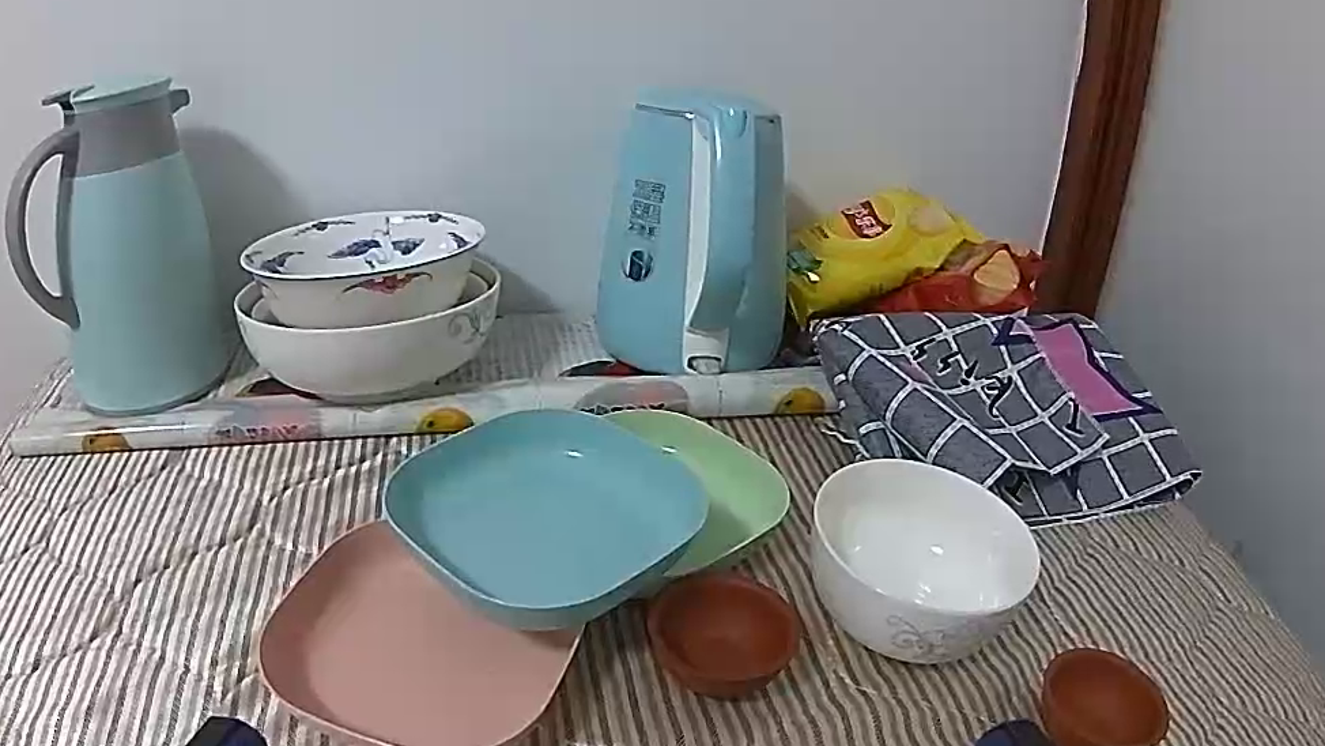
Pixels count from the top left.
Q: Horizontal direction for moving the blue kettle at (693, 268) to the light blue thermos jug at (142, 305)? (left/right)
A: left
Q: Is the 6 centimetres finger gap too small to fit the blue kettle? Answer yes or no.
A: yes
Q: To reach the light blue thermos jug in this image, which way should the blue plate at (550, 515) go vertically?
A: up
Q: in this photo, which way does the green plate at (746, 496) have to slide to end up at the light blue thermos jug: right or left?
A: left
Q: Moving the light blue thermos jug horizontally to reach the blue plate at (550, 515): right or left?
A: right
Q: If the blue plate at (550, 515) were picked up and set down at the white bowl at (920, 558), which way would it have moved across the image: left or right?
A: right
